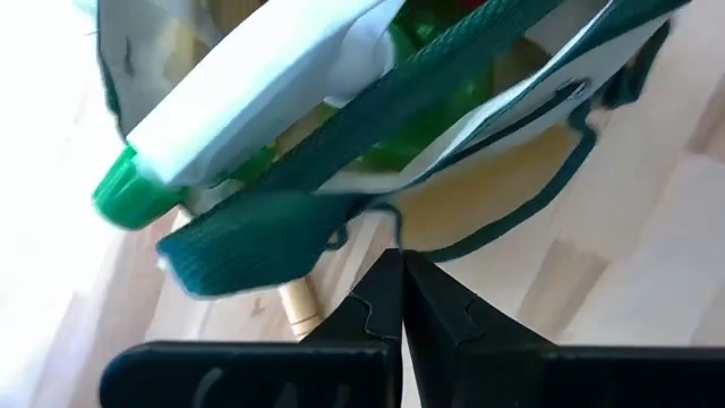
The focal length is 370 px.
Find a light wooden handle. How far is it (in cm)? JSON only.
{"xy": [300, 305], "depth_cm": 22.3}
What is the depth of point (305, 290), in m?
0.227
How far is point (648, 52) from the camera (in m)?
0.194
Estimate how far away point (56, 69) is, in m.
0.279
